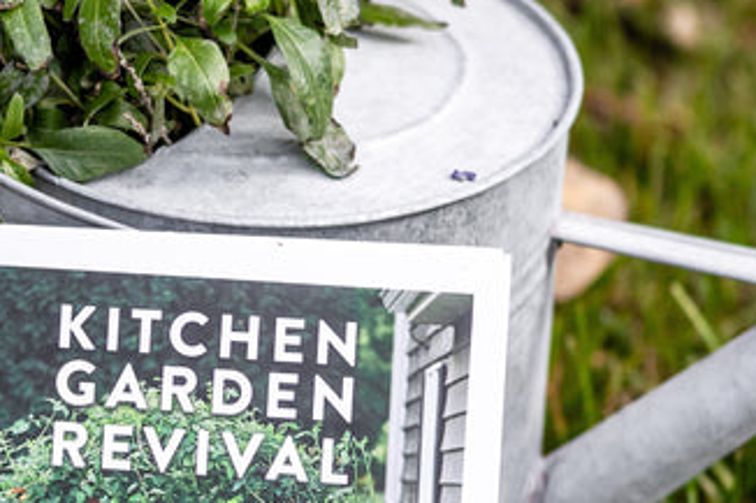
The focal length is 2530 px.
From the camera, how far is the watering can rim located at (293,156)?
From the lens, the watering can rim located at (293,156) is about 0.898 meters away.
